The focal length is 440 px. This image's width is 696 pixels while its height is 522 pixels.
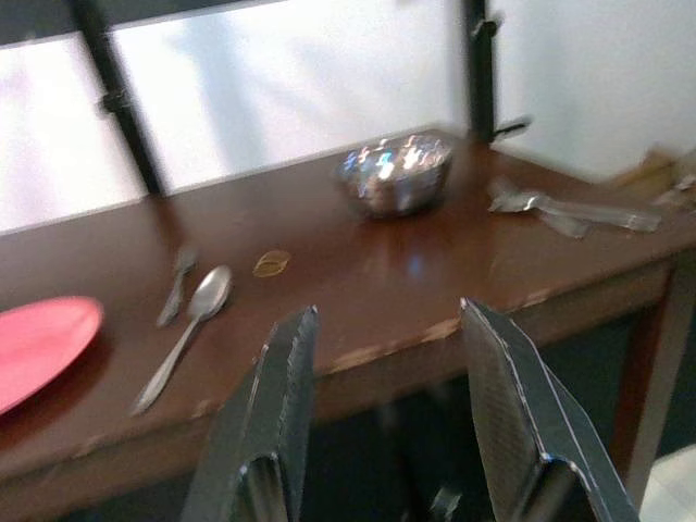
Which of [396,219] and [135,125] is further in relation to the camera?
[135,125]

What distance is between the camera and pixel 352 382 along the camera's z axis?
36.2 cm

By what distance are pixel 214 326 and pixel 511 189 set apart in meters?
0.403

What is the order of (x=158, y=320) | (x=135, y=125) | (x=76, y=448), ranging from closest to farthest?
1. (x=76, y=448)
2. (x=158, y=320)
3. (x=135, y=125)

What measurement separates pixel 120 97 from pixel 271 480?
3.366 ft

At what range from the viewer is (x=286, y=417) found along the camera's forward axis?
0.236ft

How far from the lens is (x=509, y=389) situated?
7.8cm

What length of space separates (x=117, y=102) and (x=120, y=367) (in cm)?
70.9

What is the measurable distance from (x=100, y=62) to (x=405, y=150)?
0.675 m

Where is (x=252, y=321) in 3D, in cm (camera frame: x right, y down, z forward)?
(-9.5, 6.0, 42.4)

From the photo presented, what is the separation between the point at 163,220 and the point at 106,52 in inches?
15.64

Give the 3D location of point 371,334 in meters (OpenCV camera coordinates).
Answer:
(0.017, 0.065, 0.376)

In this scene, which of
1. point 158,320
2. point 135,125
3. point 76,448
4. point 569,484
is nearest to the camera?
point 569,484

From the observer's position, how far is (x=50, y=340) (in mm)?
442

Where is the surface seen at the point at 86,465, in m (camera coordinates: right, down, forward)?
(-0.197, 0.155, 0.326)

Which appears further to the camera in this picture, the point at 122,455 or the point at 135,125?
the point at 135,125

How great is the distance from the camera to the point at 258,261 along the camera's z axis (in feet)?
1.750

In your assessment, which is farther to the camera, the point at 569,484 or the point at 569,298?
the point at 569,298

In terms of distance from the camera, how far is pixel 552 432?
6.8 cm

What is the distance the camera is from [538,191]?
0.555 metres

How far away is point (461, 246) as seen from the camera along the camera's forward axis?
0.475 m

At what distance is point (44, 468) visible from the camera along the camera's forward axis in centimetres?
31.5

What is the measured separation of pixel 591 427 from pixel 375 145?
24.40 inches
